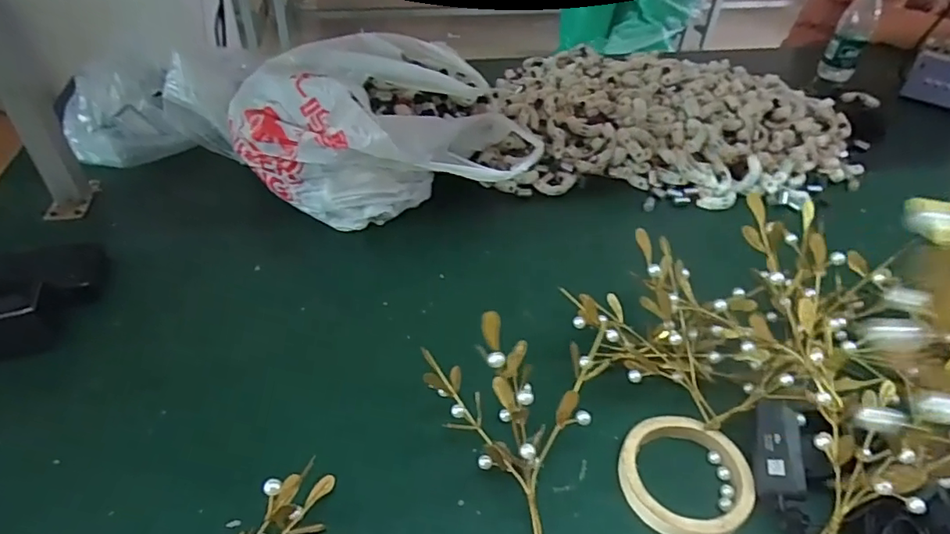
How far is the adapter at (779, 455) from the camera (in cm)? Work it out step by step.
Opposite edges: (780, 401), (779, 496)
True size ≈ 7.3 cm
Size in pixels = √((780 - 779)² + (496 - 401)²) = 95 px
Focal length ≈ 550 px
Distance = focal length × true size / size in pixels = 550 × 7.3 / 95 = 42.3 cm
